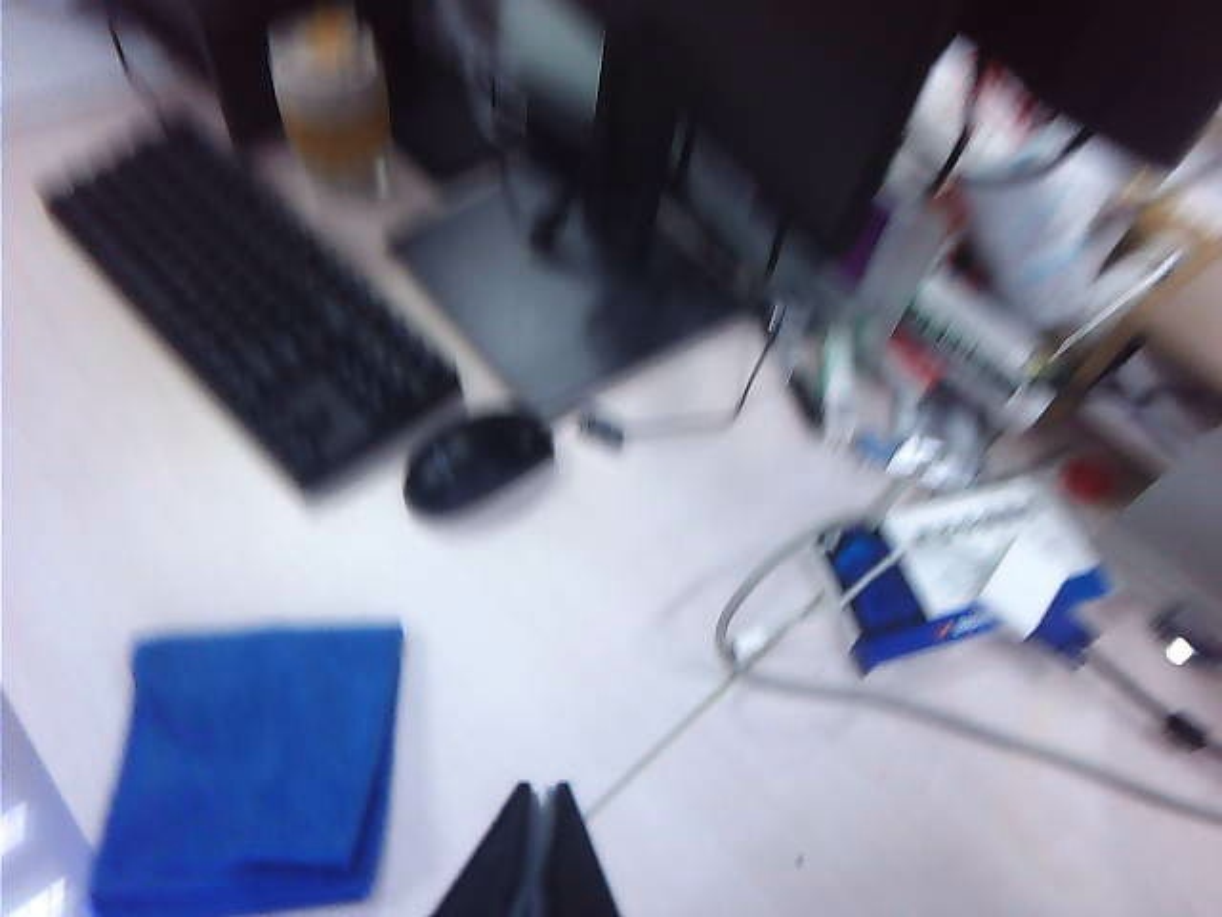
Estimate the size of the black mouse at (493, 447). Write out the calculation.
True span ≈ 10.8 cm
Endpoints: (406, 492), (542, 423)
Span in the image = √((542 − 406)² + (492 − 423)²) = 153 px
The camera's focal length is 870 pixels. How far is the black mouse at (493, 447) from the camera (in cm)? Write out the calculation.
Distance = focal length × true span / span in the image = 870 × 10.8 / 153 = 61.4 cm
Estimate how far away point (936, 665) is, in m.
0.577
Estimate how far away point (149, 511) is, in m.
0.586
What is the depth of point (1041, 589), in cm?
57.3
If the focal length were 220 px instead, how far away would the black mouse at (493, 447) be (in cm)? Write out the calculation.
Distance = focal length × true span / span in the image = 220 × 10.8 / 153 = 15.5 cm
